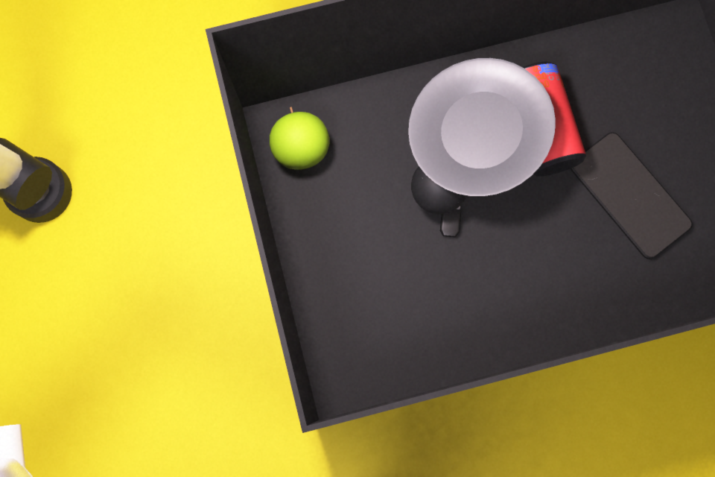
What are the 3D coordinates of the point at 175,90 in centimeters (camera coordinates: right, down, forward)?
(-22.7, -18.4, 105.1)

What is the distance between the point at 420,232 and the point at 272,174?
193 millimetres

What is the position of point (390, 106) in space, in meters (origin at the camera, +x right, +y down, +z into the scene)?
(0.041, -0.163, 1.042)

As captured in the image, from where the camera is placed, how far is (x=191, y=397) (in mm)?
980

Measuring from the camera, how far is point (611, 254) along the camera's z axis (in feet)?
3.299

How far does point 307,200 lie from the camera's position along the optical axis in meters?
1.020

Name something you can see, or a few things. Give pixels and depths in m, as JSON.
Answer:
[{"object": "plate", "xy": [482, 127], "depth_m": 0.961}]

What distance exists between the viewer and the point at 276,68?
0.953m

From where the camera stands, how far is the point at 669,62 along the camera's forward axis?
1050 mm

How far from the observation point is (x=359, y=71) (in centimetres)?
102.5

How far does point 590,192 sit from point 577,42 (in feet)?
0.640

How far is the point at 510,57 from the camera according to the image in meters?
1.053

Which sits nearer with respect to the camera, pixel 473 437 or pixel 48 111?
pixel 473 437

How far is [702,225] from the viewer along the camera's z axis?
1.011m

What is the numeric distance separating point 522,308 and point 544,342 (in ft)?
0.152

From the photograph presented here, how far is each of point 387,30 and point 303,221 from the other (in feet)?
0.805

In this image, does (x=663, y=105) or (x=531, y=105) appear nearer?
(x=531, y=105)

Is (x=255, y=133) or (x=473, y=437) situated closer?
(x=473, y=437)
